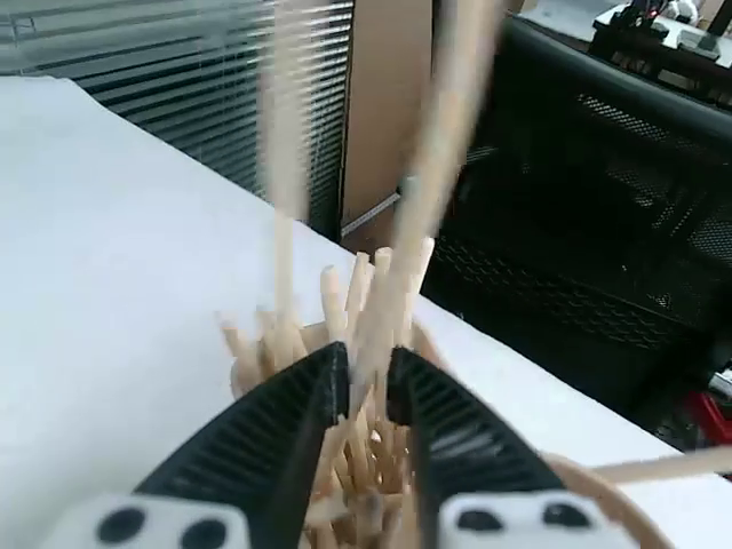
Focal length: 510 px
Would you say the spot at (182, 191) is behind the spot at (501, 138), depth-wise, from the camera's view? No.
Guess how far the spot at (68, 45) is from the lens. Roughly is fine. Roughly 26 inches from the viewpoint.
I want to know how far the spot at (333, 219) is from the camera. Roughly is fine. Roughly 53 inches from the viewpoint.
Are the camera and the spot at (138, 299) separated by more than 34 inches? No.
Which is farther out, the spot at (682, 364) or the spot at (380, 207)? Farther: the spot at (380, 207)
